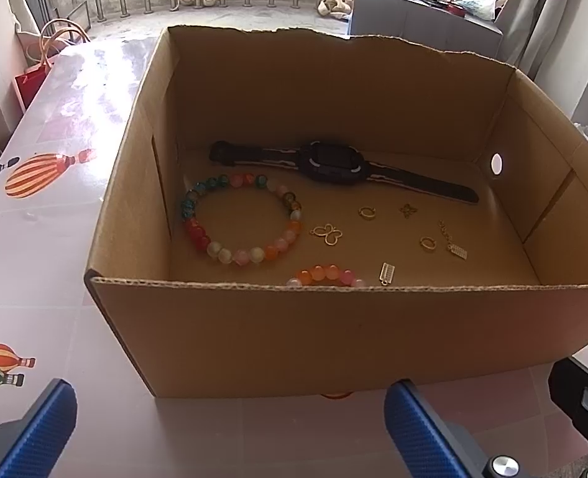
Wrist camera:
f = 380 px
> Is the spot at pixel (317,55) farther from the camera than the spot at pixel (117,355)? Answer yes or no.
Yes.
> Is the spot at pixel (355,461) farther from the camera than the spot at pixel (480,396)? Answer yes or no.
No.
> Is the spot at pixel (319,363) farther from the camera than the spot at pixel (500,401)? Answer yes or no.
No.
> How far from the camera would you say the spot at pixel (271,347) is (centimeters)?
14
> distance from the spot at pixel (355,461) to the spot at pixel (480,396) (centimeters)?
10
